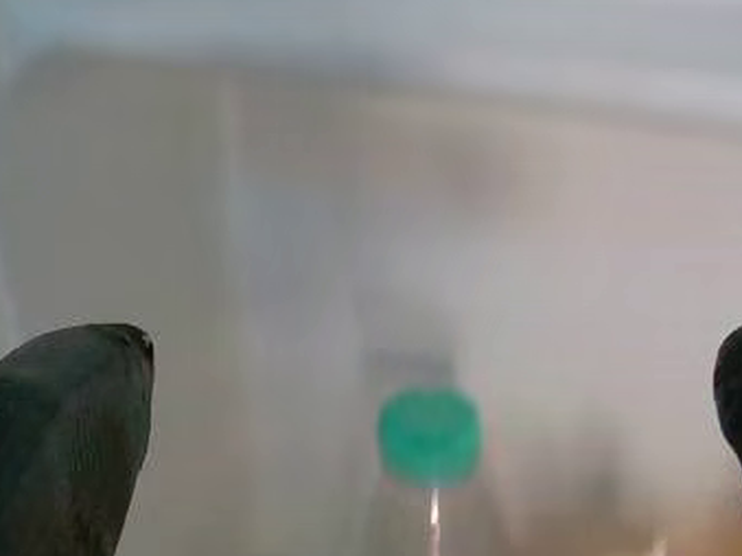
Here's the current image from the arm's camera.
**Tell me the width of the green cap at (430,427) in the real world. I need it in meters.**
0.028 m

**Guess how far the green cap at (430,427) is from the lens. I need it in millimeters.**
239 mm

